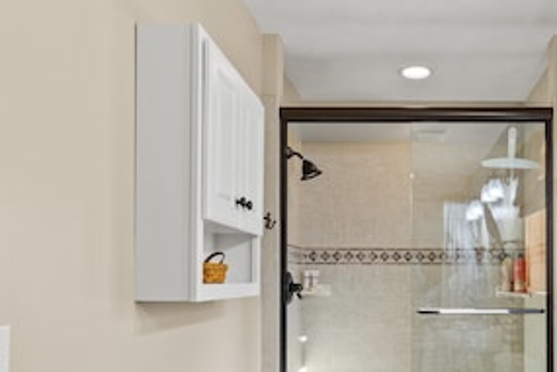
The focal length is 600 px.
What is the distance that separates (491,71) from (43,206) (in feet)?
8.78

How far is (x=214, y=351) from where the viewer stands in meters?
2.27

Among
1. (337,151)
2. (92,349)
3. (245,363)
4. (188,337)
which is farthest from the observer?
(337,151)

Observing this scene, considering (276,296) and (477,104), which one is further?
(477,104)

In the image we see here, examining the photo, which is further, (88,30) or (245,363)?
(245,363)

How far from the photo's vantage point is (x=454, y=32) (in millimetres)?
2896

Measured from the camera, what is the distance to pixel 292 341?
3.19 meters

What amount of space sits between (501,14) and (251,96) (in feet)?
4.11

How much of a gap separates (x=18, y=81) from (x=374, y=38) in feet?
6.88

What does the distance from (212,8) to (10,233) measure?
1.43 metres

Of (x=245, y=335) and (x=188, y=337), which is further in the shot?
(x=245, y=335)

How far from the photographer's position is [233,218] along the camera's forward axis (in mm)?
2007

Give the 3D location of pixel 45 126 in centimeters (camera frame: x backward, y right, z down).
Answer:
(-132, -43, -10)

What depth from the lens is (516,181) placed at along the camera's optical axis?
10.0 ft

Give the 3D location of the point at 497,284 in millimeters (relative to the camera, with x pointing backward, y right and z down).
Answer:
(-3039, 1173, 522)

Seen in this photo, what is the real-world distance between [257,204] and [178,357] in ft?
2.12

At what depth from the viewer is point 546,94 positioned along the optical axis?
10.2 feet

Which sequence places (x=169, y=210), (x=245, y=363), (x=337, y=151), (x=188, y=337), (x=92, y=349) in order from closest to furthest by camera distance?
(x=92, y=349) < (x=169, y=210) < (x=188, y=337) < (x=245, y=363) < (x=337, y=151)

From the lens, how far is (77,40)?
1467 mm

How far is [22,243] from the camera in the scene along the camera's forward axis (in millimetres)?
1225

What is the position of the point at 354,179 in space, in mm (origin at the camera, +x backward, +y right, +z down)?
(-3592, 461, -37)

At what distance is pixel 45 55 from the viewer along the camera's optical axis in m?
1.34

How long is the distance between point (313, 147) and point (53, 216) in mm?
2339
